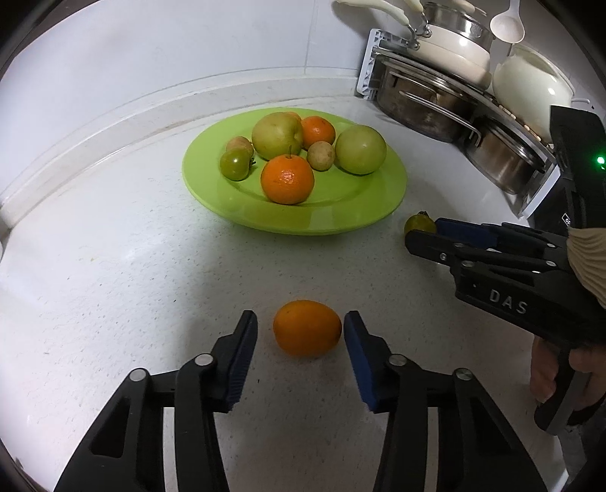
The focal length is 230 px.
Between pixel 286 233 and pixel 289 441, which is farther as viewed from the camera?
pixel 286 233

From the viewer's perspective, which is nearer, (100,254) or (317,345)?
(317,345)

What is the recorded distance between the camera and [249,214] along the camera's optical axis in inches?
6.26

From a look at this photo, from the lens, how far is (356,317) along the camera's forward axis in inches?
4.13

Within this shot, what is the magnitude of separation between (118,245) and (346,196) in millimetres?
203

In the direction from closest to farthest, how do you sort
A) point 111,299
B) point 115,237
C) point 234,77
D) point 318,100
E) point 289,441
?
1. point 289,441
2. point 111,299
3. point 115,237
4. point 234,77
5. point 318,100

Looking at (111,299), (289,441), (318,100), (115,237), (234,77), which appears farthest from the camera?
(318,100)

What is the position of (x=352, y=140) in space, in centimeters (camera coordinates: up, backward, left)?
(10.5, -18.8, -4.7)

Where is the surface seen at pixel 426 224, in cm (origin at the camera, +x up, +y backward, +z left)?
(2.6, -16.4, -10.0)

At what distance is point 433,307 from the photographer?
0.152 meters

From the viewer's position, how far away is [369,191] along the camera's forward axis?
19.5 cm

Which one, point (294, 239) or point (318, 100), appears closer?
point (294, 239)

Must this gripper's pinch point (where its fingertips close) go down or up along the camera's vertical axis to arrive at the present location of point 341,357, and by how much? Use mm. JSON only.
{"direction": "down", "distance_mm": 25}

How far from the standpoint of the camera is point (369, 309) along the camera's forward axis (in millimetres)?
147

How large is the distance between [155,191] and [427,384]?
25.0cm

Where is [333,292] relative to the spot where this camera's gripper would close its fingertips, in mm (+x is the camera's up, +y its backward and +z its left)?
(11, -22, -22)

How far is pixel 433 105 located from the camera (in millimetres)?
257

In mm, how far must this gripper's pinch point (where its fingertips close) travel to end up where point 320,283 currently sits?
33

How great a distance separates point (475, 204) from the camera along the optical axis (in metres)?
0.239

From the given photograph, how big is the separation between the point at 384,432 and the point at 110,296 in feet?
0.677

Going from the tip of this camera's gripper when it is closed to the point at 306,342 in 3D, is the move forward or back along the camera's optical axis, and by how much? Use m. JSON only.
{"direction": "back", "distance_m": 0.021}

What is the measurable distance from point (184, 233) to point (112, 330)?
3.69 inches

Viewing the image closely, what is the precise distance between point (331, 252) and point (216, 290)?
0.085 metres

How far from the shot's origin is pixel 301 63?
304 millimetres

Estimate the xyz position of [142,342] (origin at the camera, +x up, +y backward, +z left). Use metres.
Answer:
(-0.055, -0.117, 0.101)

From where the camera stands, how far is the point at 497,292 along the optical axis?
0.075m

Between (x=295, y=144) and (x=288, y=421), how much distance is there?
21.4cm
